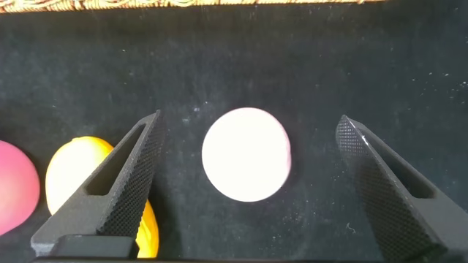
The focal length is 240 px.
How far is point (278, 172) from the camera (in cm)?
16.1
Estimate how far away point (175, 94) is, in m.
0.194
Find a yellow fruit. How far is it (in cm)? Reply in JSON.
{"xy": [72, 172], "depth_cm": 15.6}
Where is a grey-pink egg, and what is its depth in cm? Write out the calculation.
Position in the image: (246, 154)
Opposite edges: (246, 107), (246, 201)
Apparent size = 201 - 107 = 94 px
True size: about 6.5 cm
Depth = focal length * true size / apparent size = 240 * 6.5 / 94 = 16.6 cm
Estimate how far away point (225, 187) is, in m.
0.164
